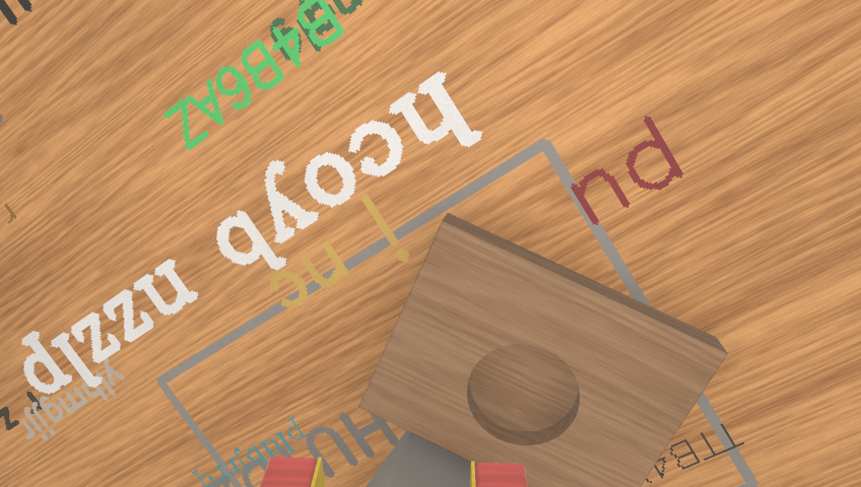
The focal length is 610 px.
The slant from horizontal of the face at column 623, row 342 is 0°.
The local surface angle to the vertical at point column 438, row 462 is 0°.
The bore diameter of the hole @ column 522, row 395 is 3 centimetres.
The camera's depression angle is 72°.
